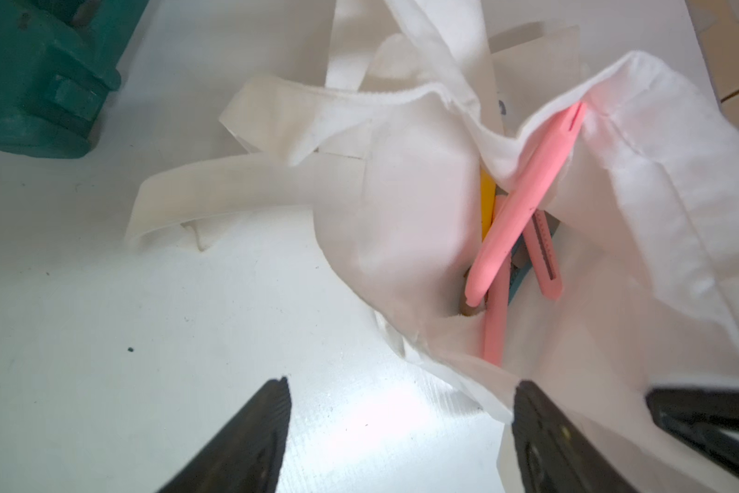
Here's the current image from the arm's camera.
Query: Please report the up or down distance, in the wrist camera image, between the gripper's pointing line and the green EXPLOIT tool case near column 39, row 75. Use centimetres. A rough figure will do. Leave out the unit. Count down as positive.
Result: -8
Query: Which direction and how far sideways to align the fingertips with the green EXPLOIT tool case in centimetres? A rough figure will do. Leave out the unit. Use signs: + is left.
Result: 20
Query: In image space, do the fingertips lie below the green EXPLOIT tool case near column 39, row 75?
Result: yes
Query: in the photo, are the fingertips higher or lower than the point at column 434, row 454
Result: higher
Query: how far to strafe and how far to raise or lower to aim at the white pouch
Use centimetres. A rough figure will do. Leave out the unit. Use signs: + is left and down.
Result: (-11, -1)
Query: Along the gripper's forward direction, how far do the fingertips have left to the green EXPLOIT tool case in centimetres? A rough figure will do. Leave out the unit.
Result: 12
